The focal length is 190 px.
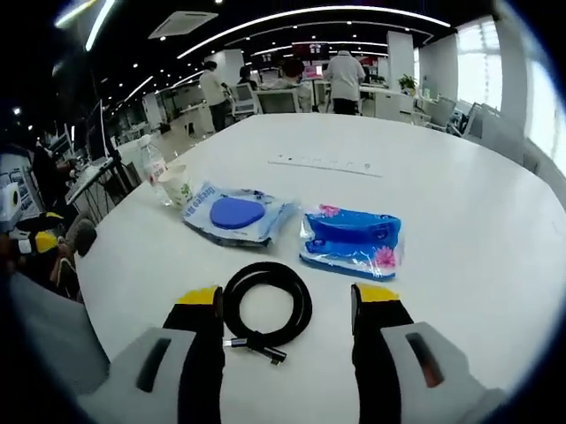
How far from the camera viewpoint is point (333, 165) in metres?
0.429

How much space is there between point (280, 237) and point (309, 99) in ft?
5.508

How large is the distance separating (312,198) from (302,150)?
229 millimetres

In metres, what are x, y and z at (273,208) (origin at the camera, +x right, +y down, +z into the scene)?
(-0.020, -0.002, 0.318)

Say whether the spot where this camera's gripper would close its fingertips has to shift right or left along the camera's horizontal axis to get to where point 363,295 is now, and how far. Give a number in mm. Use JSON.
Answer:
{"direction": "right", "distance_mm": 29}

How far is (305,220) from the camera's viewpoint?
0.252 meters

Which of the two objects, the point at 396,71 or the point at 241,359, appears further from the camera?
the point at 396,71

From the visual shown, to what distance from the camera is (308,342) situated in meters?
0.158

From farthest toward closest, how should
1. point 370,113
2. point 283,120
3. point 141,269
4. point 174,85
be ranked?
point 174,85 → point 370,113 → point 283,120 → point 141,269

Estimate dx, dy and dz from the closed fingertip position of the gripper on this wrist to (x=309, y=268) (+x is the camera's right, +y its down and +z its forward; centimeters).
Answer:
(1.9, 2.1, 10.2)

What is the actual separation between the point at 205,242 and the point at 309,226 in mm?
171

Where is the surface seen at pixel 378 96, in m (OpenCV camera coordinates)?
(1.378, -1.668, 2.153)

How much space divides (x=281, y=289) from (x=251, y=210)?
151 mm

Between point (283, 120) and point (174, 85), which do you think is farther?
point (174, 85)

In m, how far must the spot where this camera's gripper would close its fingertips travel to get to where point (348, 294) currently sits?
0.101

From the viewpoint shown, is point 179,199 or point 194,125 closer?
point 179,199

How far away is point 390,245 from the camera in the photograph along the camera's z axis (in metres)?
0.217

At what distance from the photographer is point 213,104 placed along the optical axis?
9.704ft

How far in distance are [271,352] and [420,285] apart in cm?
19.2

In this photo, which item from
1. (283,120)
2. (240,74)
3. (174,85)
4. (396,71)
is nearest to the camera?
(283,120)

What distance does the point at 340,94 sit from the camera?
2.094m

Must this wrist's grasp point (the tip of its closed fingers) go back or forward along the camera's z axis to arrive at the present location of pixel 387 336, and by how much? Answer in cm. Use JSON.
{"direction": "back", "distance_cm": 7.6}

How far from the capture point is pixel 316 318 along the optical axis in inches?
7.01

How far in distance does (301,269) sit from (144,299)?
0.246m

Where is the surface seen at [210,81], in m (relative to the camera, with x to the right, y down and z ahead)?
(-1.389, -2.347, 2.648)

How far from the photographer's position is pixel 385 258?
210 millimetres

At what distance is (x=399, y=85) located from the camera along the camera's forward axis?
88.63 inches
